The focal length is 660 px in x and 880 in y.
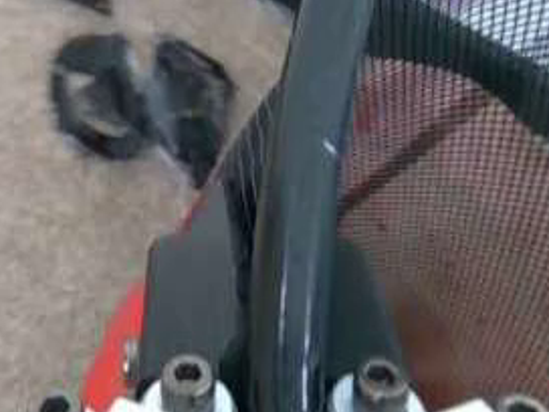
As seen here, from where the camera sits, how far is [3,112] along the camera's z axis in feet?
1.182

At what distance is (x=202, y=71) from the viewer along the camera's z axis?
16.62 inches

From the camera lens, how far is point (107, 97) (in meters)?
0.390

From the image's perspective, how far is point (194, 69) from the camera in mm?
420

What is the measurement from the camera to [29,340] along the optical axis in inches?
13.38

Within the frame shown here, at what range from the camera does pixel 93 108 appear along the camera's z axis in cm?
38.5

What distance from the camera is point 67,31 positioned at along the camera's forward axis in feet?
1.275

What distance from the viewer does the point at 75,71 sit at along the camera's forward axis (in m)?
0.385
